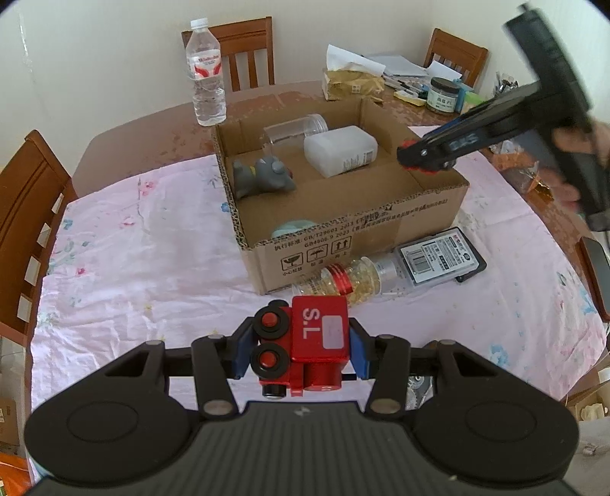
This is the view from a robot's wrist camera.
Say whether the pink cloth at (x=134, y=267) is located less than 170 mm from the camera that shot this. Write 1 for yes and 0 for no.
0
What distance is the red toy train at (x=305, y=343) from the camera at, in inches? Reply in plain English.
The distance between the lens and the red toy train at (x=305, y=343) is 5.0 in.
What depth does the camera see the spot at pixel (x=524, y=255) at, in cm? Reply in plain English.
Looking through the camera, the spot at pixel (x=524, y=255) is about 30.7 cm away.
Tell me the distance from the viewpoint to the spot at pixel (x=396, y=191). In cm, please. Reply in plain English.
Seen from the camera, the spot at pixel (x=396, y=191) lies at a depth of 34.9 cm.
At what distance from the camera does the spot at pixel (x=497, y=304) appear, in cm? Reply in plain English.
In this image, the depth of the spot at pixel (x=497, y=304) is roughly 26.7 cm.
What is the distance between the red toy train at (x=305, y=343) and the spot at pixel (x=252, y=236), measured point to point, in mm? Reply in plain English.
The 3D distance between the red toy train at (x=305, y=343) and the spot at pixel (x=252, y=236) comes to 200 mm.
